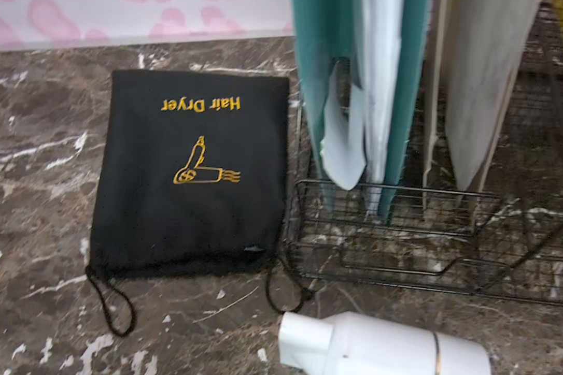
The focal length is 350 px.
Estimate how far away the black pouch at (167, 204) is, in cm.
36.1
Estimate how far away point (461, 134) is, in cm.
30.1
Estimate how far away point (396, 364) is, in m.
0.25
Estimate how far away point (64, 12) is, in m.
0.47
